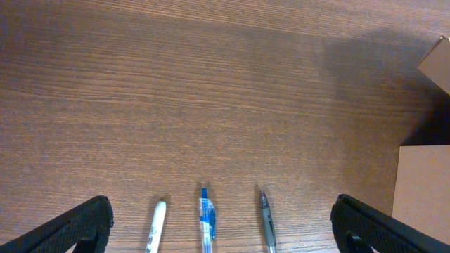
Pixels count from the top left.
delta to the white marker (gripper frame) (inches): left by 2.6, down by 4.1, forward by 3.9
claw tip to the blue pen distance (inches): 5.9
